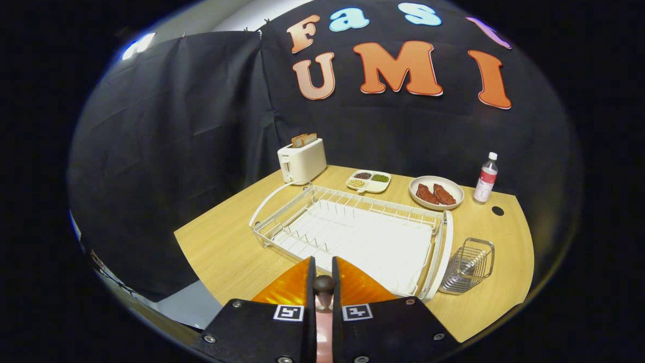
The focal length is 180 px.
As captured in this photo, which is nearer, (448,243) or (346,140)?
(448,243)

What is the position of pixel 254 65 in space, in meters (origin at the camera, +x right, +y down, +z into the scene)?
(-0.429, -0.857, 0.826)

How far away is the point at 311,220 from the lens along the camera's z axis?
1.549 ft

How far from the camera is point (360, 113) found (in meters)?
0.723

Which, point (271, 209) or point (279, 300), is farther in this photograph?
point (271, 209)

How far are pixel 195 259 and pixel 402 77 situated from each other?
3.231ft

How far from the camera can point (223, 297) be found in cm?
24.7

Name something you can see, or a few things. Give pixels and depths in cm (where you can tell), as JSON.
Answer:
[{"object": "round white bowl", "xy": [436, 192], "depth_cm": 49.5}, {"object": "basket", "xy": [468, 266]}, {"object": "white boxy toaster", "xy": [302, 161], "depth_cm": 63.6}, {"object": "clear plastic bottle", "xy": [486, 178]}, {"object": "dish rack", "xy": [350, 227], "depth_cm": 42.5}, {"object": "white divided dish", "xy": [370, 181], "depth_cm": 63.3}]

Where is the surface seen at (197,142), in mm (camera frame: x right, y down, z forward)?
(-681, -251, 769)

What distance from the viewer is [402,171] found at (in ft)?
2.403

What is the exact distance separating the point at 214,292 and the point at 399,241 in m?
0.443

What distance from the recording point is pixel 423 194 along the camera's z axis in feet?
1.645

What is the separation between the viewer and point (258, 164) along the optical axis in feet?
3.481

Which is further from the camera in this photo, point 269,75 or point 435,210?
point 269,75

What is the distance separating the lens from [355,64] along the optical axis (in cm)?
59.6

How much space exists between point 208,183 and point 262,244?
72.2 centimetres

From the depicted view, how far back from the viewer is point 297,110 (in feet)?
3.069

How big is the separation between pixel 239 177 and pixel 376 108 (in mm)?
878
